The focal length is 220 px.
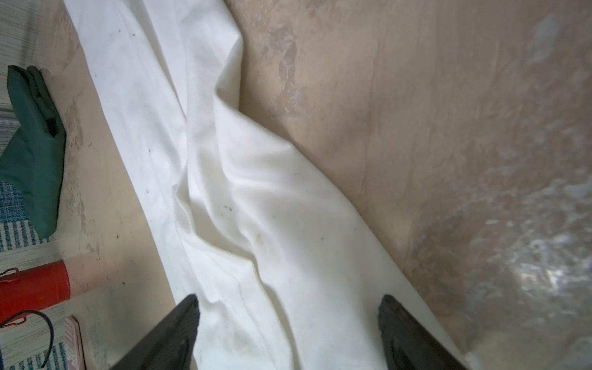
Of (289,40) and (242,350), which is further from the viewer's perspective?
(242,350)

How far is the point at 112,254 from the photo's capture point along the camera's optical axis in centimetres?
32.5

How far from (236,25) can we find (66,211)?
553mm

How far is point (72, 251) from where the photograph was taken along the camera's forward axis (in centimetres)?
44.6

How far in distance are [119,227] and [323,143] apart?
12.86 inches

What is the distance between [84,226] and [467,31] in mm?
556

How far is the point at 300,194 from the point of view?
0.430 feet

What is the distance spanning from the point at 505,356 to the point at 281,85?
0.170 metres

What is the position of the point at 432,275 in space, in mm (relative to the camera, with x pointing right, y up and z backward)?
(66, -41, -108)

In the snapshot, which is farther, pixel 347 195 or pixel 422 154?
pixel 347 195

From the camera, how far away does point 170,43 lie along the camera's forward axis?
0.608 feet

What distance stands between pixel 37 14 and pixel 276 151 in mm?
663

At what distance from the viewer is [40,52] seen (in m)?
0.441

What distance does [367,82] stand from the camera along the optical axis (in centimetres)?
11.5

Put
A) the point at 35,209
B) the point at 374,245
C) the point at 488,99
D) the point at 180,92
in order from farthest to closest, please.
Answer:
the point at 35,209 > the point at 180,92 > the point at 374,245 > the point at 488,99

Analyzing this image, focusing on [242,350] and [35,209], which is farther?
[35,209]

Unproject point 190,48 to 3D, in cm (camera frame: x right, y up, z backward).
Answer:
(-8.1, 9.8, -16.4)

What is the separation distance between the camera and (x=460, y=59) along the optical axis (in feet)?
0.311

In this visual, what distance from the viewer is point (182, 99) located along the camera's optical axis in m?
0.190

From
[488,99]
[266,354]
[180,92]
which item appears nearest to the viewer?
[488,99]

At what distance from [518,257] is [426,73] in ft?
0.269

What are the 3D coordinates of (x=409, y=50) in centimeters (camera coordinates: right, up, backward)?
(5.3, 5.9, -10.4)

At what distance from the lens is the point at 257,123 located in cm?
15.3
